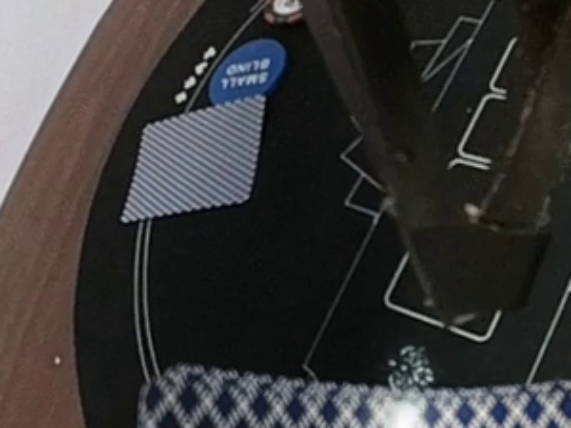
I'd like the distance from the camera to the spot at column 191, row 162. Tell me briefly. Looking through the camera, the spot at column 191, row 162 is about 13.4 inches away.
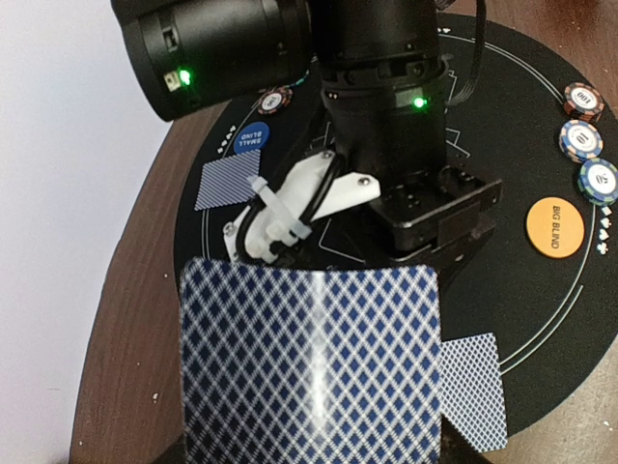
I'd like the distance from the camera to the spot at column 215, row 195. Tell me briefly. Looking through the camera, the spot at column 215, row 195 is about 13.8 inches away.
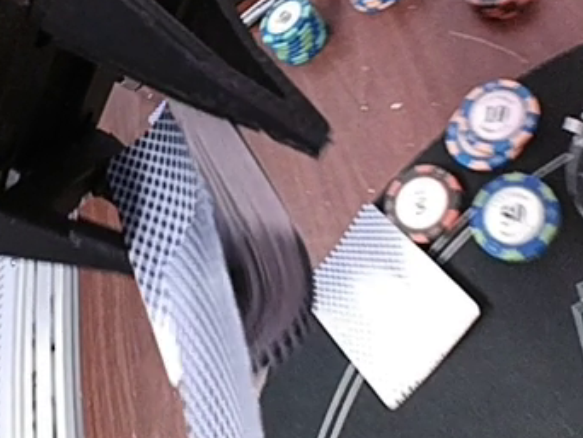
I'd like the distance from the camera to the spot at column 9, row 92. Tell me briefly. Looking through the camera, the spot at column 9, row 92 is about 5.3 inches away.
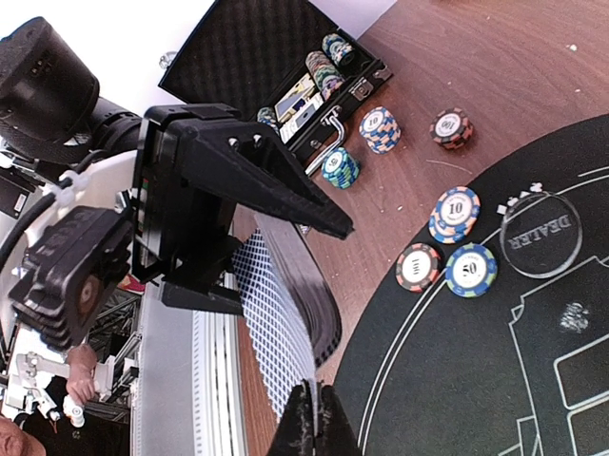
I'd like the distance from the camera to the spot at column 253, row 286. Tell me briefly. Looking through the camera, the spot at column 253, row 286 is about 5.6 inches away.
